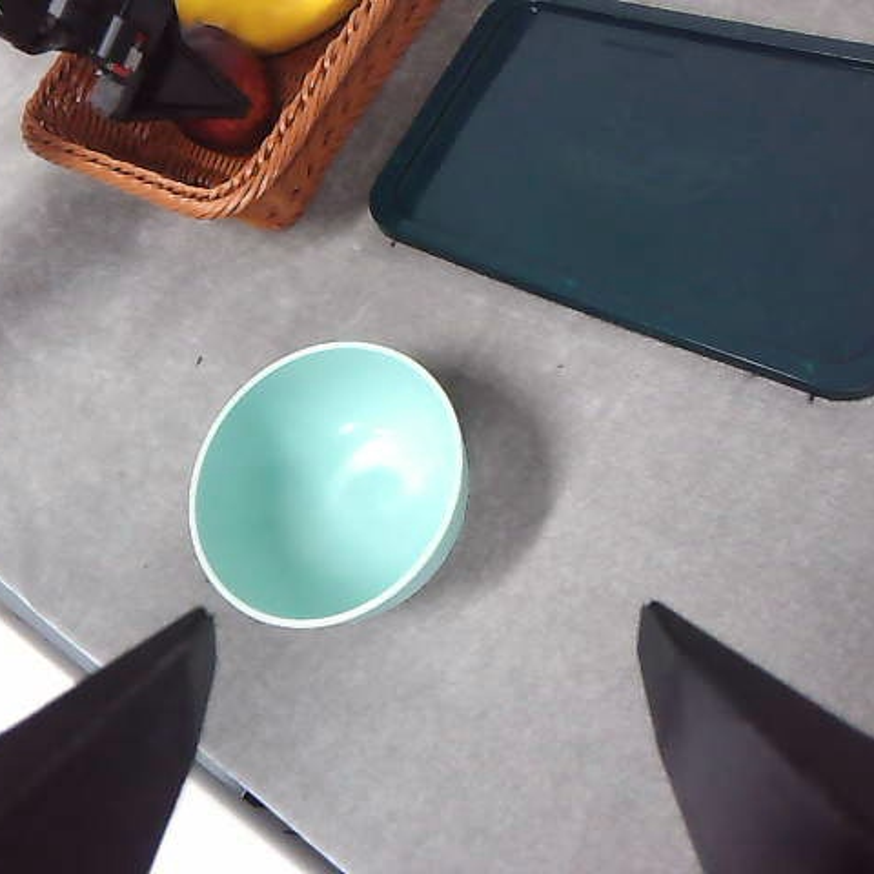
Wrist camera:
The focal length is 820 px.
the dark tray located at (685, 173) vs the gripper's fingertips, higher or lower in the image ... higher
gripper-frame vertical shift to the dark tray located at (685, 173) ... 4.7cm up
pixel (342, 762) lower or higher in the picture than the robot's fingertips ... lower
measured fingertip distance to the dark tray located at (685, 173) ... 32.1cm
